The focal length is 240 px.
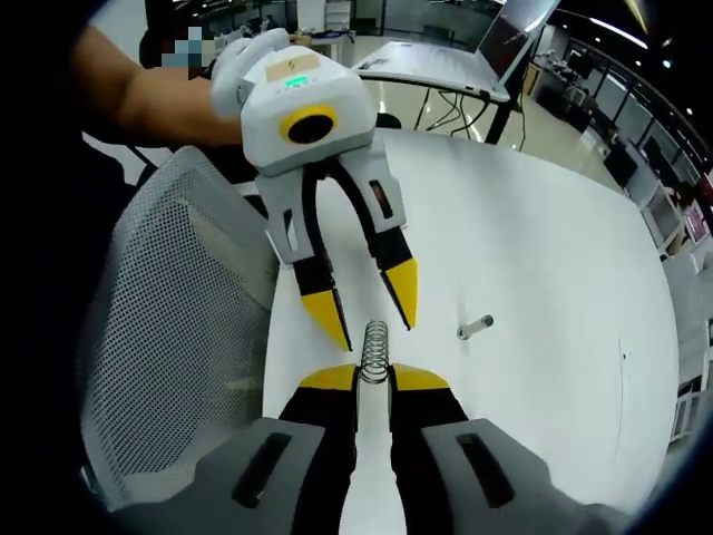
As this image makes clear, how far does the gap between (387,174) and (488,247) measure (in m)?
0.222

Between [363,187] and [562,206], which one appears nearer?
[363,187]

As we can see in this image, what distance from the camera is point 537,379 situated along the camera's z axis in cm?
21.0

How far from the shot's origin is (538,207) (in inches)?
13.55

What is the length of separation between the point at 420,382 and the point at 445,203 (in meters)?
0.296

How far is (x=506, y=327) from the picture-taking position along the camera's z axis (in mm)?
244

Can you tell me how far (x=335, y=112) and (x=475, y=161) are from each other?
0.394 metres

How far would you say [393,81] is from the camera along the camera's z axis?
0.969 ft

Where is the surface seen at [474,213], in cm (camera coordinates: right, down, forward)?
(16.4, -7.7, 32.4)

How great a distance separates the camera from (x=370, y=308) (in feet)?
0.831

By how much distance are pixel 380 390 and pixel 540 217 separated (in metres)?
0.384

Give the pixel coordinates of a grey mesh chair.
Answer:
(179, 336)

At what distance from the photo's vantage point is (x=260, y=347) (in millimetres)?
278

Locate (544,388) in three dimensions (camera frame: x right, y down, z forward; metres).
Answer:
(0.226, 0.156, 0.203)

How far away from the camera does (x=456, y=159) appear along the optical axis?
38.5cm

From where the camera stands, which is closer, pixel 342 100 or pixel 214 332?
pixel 342 100

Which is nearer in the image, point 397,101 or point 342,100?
point 342,100

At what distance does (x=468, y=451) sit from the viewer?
0.043 m
